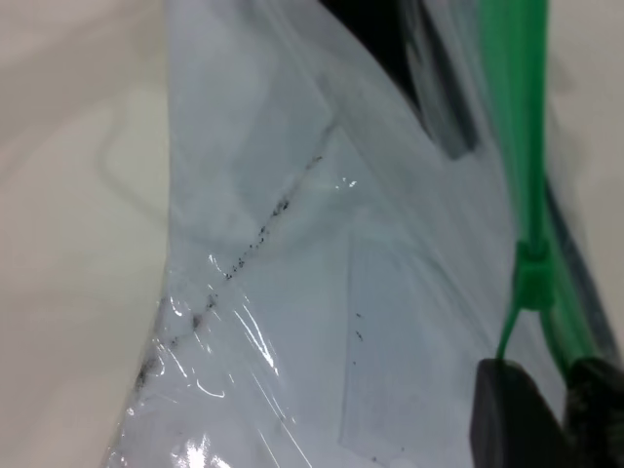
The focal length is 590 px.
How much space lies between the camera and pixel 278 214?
0.993ft

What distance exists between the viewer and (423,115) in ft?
0.977

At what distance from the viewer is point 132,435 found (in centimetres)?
29.3

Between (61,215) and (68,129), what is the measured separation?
0.053 m

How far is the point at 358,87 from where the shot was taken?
31.0cm

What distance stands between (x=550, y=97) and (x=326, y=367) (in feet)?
0.551

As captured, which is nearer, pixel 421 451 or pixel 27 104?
pixel 421 451

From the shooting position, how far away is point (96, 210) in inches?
12.95

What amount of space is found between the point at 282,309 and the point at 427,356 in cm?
7.3

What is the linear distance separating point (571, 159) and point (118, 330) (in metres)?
0.238

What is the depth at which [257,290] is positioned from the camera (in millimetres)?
297

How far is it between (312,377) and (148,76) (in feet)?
0.638

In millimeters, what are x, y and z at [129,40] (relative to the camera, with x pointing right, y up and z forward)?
(-104, 117, 352)

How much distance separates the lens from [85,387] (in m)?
0.304

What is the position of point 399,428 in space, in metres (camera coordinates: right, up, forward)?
(0.042, -0.085, 0.268)

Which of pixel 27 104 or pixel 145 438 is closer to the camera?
pixel 145 438

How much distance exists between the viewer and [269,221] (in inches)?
11.93

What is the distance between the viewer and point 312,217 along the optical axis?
0.975 feet

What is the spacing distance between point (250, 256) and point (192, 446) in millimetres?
95

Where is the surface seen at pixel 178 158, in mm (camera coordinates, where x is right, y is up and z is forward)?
(-70, 44, 326)
